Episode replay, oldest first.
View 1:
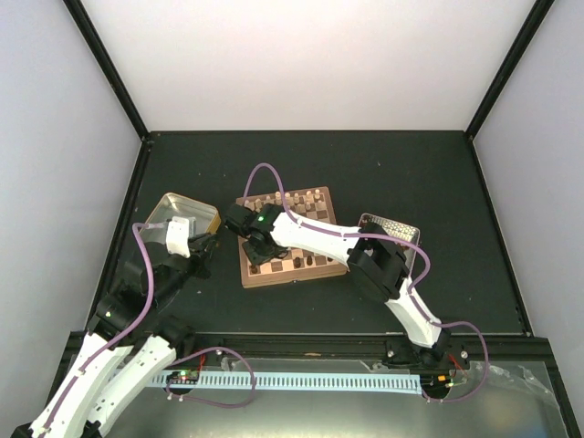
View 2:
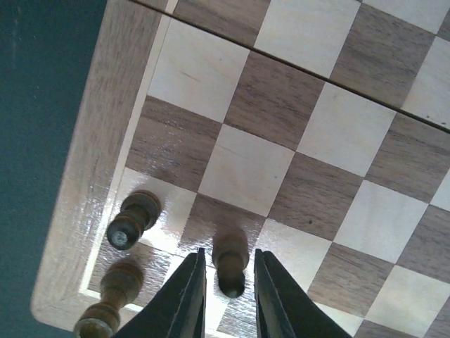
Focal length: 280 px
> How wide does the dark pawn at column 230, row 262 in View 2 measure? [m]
0.014 meters.
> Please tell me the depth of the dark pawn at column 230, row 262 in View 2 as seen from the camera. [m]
0.100 meters.
